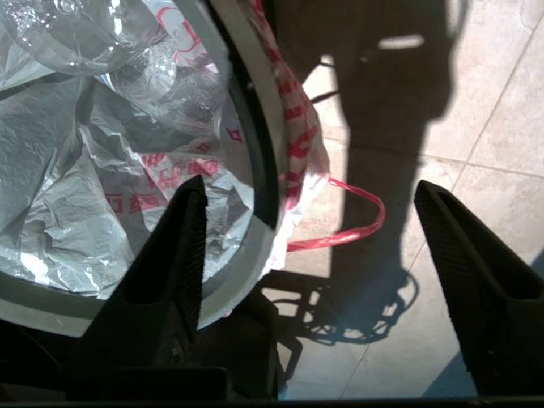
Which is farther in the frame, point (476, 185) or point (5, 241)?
point (476, 185)

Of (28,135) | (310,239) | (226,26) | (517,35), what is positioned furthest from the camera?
(310,239)

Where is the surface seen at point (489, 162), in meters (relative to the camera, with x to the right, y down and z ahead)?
(0.274, -0.053, 0.446)

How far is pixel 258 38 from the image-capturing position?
13.6cm

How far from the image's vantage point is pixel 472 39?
1.195ft

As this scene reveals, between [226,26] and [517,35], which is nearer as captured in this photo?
[226,26]

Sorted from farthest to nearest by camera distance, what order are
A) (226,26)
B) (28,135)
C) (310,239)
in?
(310,239)
(28,135)
(226,26)

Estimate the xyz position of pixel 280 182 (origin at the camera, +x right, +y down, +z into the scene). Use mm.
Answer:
(4, -9, 159)

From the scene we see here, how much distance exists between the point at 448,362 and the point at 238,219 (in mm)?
709

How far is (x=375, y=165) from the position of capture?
47.4 centimetres

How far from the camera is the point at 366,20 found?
0.370 meters

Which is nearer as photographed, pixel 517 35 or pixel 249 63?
pixel 249 63

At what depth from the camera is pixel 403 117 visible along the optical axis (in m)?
0.429

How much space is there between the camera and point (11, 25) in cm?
18.6

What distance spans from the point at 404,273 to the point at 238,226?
0.465 meters

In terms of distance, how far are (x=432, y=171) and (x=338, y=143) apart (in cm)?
13.1

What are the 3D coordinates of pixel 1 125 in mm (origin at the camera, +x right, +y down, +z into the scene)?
(-159, -46, 220)

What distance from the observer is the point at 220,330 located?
22.70 inches

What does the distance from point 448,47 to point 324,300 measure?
0.439 metres

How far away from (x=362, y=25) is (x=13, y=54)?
0.310 meters

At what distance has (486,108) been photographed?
406mm

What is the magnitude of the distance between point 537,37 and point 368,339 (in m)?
0.557

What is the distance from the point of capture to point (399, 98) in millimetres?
416
